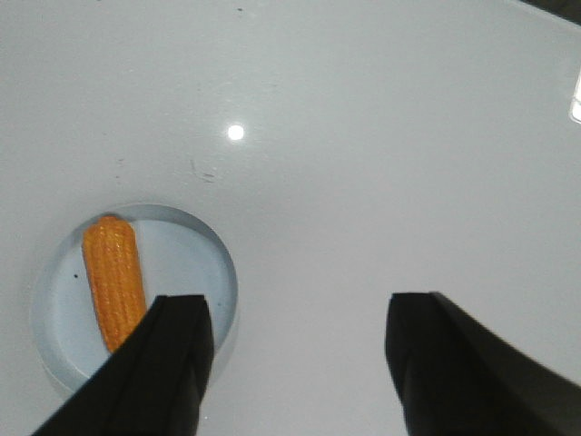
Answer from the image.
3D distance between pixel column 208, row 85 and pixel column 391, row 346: 44.7cm
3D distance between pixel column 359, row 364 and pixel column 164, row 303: 36.0cm
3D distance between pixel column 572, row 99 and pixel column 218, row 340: 50.4cm
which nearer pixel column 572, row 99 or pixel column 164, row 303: Pixel column 164, row 303
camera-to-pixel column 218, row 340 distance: 42.1cm
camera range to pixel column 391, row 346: 10.7cm
